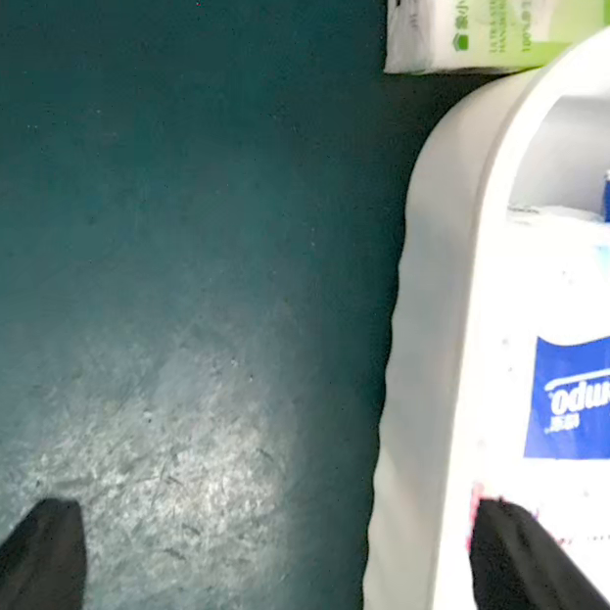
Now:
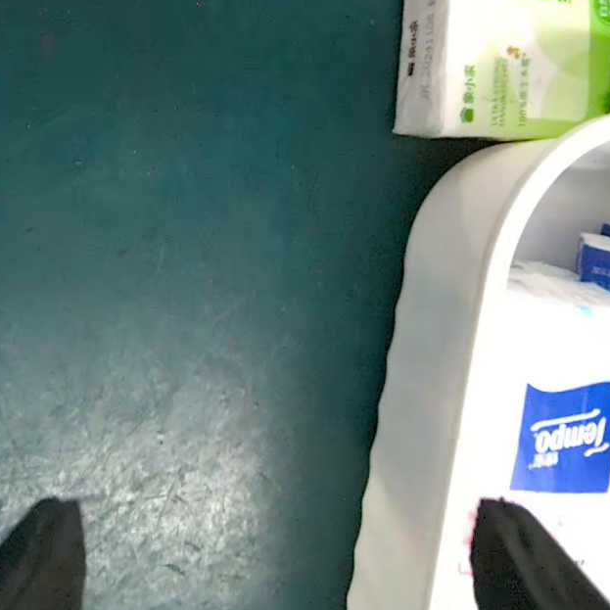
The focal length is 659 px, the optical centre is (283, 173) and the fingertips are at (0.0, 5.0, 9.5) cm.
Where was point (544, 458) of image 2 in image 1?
[563, 421]
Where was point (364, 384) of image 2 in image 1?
[370, 348]
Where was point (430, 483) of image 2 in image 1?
[433, 454]
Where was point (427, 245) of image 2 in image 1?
[426, 193]
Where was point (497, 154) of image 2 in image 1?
[498, 85]
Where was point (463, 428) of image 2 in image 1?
[462, 392]
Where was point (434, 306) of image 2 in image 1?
[435, 260]
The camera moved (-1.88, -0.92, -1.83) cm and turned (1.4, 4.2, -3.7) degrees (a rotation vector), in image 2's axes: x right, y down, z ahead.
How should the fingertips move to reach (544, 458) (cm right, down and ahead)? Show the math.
Same point in image 1: (563, 421)
Lens distortion: small
Corrected for the turn = (563, 421) rotated by (-1.4, -4.2, 3.7) degrees = (493, 448)
Shift in x = 493 - 544 = -51 px
Pixels from centre = 493 - 283 = 210 px
Depth = (focal length * move right - pixels from centre * move ahead) / shift = (659 * (-1.88) - 210 * (-1.83)) / (-51) = (-1238.92 - (-384.3)) / (-51) = -854.62 / (-51) = 16.8 cm
Right of the camera ~ 6.7 cm
Down from the camera ~ 6.8 cm
Offset = (right, down, depth) - fingertips = (6.7, 6.8, 16.8) - (0.0, 5.0, 9.5) = (6.7, 1.8, 7.3) cm
Between the fingers? no
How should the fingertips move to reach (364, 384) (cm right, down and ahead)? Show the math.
Same point in image 1: (370, 348)
Lens distortion: small
Corrected for the turn = (370, 348) rotated by (-1.4, -4.2, 3.7) degrees = (310, 368)
Shift in x = 310 - 364 = -54 px
Pixels from centre = 310 - 283 = 27 px
Depth = (focal length * move right - pixels from centre * move ahead) / shift = (659 * (-1.88) - 27 * (-1.83)) / (-54) = (-1238.92 - (-49.41)) / (-54) = -1189.51 / (-54) = 22.0 cm
Right of the camera ~ 2.7 cm
Down from the camera ~ 6.6 cm
Offset = (right, down, depth) - fingertips = (2.7, 6.6, 22.0) - (0.0, 5.0, 9.5) = (2.7, 1.6, 12.5) cm
Between the fingers? no
